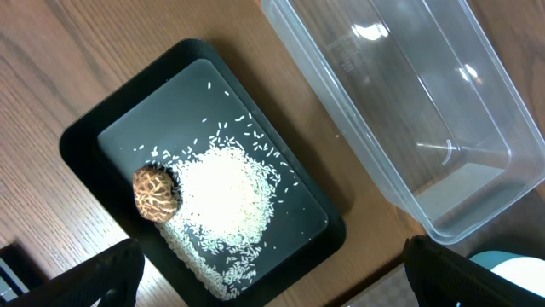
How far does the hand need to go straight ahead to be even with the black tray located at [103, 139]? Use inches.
8.5 inches
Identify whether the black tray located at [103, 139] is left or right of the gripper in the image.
left
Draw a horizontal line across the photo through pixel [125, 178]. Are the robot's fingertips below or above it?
below
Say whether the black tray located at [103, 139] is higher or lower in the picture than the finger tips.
higher
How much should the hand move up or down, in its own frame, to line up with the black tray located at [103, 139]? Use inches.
down: 2.0 inches
